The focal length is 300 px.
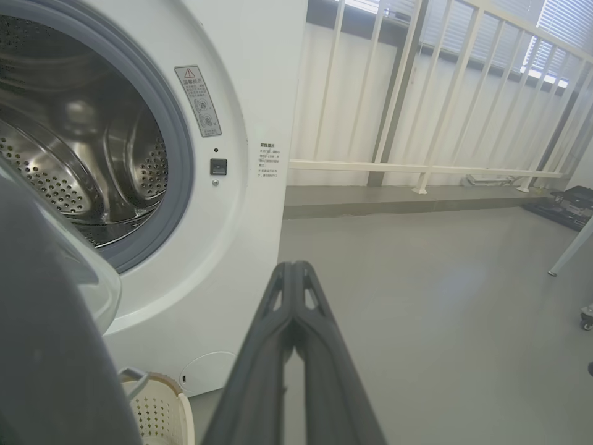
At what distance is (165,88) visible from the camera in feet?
1.08

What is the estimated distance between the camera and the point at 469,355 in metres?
0.75

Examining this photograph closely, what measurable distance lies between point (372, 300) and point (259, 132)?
0.68 m

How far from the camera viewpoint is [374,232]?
1.33 m

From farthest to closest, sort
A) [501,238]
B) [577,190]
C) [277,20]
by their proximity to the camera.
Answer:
[577,190] > [501,238] > [277,20]

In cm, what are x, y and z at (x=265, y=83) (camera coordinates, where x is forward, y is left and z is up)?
(35.3, 3.6, 16.3)

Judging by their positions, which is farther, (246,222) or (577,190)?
(577,190)

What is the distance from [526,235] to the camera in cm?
150.6

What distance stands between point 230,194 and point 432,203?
4.628ft

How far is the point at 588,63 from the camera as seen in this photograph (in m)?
1.59

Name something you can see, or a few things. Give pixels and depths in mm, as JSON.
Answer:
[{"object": "caster", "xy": [588, 321], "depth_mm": 922}, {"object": "white railing", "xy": [431, 93], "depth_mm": 1350}]

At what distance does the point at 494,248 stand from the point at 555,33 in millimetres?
1226

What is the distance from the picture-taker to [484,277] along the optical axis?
3.571ft

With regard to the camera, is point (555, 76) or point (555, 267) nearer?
point (555, 267)

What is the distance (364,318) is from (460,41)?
1243mm

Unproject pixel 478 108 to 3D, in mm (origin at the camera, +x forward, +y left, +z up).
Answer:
(1462, -900, 563)

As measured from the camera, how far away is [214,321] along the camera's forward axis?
48.9cm

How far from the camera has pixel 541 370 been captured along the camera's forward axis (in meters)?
0.72
